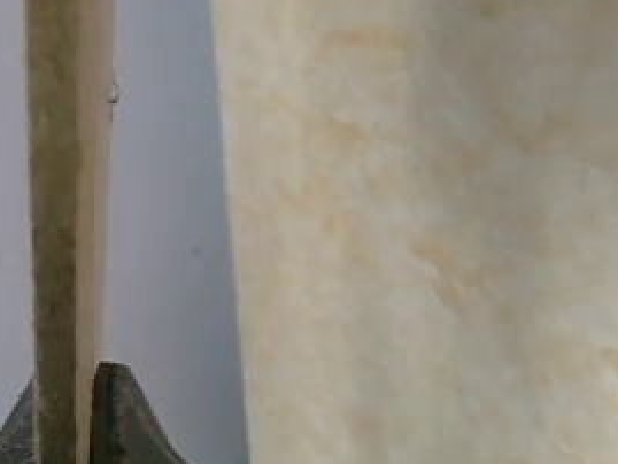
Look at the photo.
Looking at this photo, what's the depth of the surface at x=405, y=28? 50.6 centimetres
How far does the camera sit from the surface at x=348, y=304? 59.8 centimetres
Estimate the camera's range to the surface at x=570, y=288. 45.8 centimetres
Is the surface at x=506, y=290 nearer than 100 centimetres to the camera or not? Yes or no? yes
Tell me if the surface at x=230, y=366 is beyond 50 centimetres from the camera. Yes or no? yes
